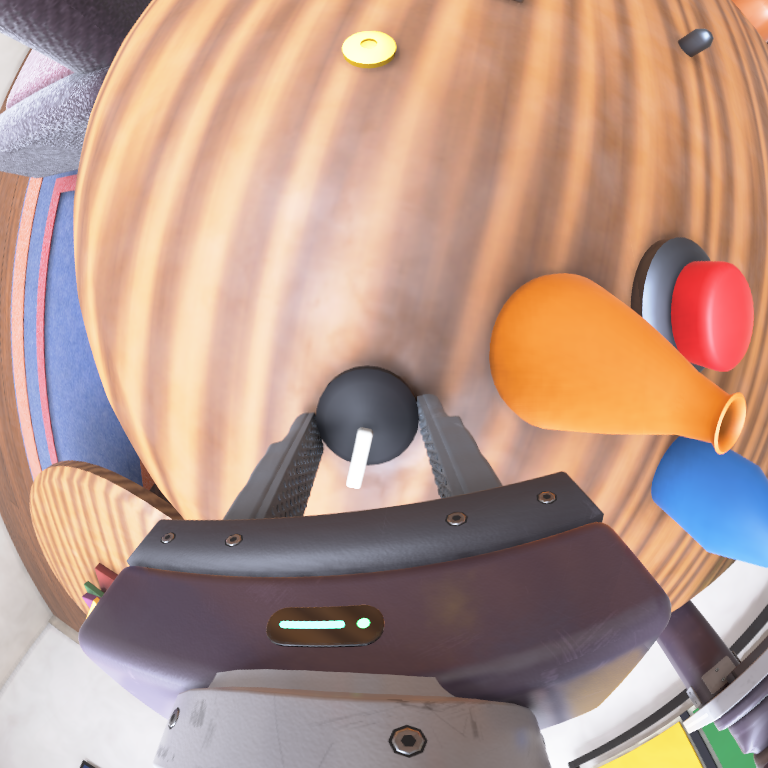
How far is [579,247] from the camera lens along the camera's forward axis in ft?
0.532

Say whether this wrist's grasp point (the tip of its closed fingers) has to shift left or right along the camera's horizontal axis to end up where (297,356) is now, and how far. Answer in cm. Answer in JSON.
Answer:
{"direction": "left", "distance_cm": 3.9}

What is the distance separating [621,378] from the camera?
99mm

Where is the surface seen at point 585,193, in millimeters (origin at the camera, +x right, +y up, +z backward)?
(123, 116, -153)

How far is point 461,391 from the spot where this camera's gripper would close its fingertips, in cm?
5.5

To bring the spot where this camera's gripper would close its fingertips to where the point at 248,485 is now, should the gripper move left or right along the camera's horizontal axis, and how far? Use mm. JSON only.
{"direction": "left", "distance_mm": 41}

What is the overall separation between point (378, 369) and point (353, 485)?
63 mm

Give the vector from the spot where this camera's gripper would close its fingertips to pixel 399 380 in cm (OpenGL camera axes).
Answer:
(1.6, 2.4, 1.3)

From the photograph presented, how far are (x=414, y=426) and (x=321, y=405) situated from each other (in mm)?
51

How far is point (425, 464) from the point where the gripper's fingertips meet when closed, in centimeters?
4.4

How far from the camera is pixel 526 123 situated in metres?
0.142

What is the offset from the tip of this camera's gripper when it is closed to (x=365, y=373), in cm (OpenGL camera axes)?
(-0.1, 2.8, 1.5)

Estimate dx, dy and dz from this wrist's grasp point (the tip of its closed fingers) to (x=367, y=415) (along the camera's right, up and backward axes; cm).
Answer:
(0.0, 0.6, 1.6)

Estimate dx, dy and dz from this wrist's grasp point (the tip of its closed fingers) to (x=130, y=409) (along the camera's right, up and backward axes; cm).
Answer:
(-17.2, 0.4, -0.4)

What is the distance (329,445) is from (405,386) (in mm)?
53

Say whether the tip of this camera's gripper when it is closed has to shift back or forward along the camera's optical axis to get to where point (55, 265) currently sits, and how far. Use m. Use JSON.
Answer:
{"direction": "forward", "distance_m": 0.641}

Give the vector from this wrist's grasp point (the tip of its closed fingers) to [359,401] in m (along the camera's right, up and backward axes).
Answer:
(-0.004, 0.013, 0.017)

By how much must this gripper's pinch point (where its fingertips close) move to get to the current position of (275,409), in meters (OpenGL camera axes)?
(-0.055, 0.007, -0.002)

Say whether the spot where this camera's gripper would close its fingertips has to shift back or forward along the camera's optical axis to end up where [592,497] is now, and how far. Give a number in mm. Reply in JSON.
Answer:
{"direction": "forward", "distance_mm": 24}

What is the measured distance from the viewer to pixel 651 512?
0.712 ft
